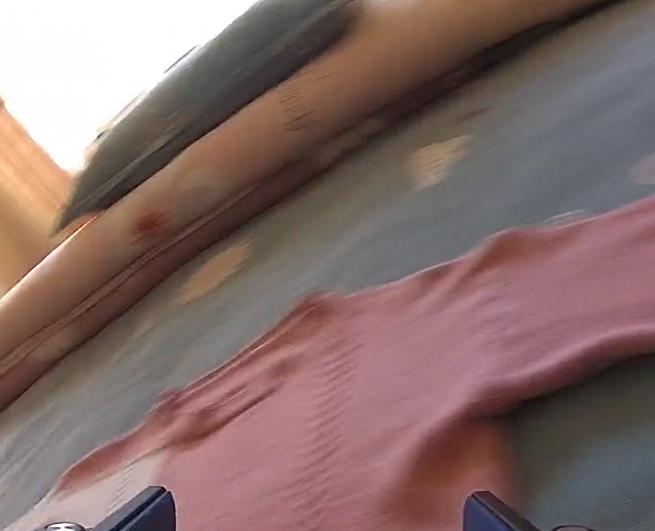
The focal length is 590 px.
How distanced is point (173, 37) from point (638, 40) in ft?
7.781

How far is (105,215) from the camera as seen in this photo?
1065 millimetres

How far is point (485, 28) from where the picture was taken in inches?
32.39

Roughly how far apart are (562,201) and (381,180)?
0.326 m

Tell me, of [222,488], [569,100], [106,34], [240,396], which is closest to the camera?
[222,488]

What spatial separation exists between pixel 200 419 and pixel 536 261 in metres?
0.285

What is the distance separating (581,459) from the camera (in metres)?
0.210

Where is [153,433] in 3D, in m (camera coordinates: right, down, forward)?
(-0.157, 0.148, 0.506)

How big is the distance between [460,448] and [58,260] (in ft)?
3.439

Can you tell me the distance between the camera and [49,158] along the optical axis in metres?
2.564

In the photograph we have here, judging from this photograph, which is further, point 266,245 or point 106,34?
point 106,34

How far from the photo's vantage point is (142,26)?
2.525 metres

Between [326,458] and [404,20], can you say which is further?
[404,20]

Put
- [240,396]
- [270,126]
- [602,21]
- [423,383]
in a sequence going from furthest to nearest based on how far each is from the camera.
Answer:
[270,126]
[602,21]
[240,396]
[423,383]

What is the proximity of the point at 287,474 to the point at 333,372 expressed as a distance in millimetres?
85

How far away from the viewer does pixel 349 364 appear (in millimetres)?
381

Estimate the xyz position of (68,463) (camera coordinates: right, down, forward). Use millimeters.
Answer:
(-293, 214, 600)

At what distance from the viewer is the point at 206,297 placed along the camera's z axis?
77.0cm

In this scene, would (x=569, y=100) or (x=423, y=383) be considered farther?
(x=569, y=100)

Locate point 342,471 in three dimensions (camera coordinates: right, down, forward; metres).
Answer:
(0.008, 0.104, 0.291)

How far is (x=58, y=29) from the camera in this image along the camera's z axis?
8.330 ft

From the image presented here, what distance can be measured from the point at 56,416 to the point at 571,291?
76.0cm

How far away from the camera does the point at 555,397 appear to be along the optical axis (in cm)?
24.5
